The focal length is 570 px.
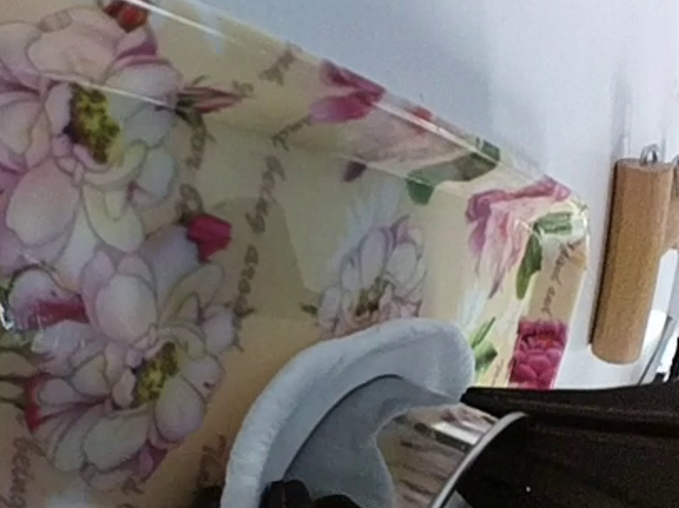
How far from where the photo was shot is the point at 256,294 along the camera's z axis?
0.094 metres

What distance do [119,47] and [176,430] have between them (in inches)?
2.34

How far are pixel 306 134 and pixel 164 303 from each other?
0.035 metres

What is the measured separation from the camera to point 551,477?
0.102 m

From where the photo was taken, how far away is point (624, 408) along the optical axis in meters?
0.104

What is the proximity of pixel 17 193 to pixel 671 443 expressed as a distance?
11.5cm

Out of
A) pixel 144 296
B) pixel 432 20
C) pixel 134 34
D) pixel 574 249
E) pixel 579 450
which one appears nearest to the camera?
pixel 134 34

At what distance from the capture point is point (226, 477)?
89 millimetres

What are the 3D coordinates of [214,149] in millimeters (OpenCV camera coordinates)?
(-18, -15, 82)

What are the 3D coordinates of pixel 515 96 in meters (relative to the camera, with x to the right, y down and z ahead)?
(0.053, -0.046, 0.160)

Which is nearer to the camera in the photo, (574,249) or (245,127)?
(245,127)

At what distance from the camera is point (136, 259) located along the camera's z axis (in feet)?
0.248

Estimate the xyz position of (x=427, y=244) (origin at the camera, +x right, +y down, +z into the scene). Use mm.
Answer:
(20, -2, 132)

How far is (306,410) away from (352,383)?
1.3 centimetres

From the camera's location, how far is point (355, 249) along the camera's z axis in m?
0.111

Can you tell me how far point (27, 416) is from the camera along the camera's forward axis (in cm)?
6.7

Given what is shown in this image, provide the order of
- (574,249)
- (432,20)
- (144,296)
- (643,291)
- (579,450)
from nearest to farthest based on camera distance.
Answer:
1. (144,296)
2. (579,450)
3. (432,20)
4. (574,249)
5. (643,291)

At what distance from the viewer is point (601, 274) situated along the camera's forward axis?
0.283m

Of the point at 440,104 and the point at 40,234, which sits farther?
the point at 440,104

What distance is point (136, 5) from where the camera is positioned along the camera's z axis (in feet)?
0.172

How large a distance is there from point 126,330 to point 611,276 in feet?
0.859

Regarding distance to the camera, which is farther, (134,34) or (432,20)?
(432,20)

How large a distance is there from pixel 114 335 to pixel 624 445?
9.2cm
